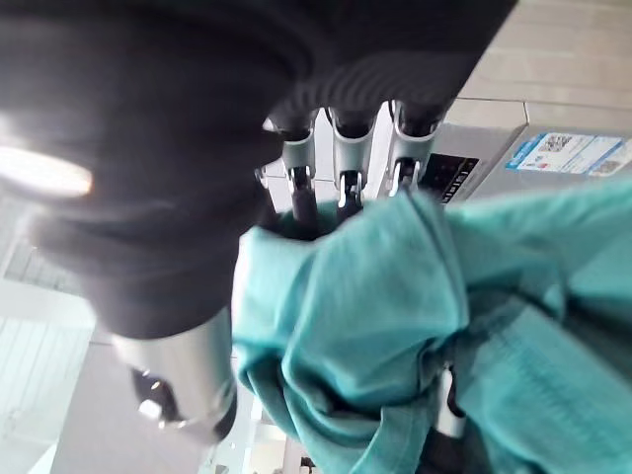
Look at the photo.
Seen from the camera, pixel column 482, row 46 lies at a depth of 3.4 in.
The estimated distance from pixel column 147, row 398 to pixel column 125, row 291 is 3.1 in.
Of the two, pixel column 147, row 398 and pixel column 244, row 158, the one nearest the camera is pixel column 244, row 158.
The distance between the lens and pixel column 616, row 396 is 4.3 in.
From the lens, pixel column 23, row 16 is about 1.9 in away.
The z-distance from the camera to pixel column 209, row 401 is 5.8 in.
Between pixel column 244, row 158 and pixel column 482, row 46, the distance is 2.9 in.
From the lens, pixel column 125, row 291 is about 3.6 in away.
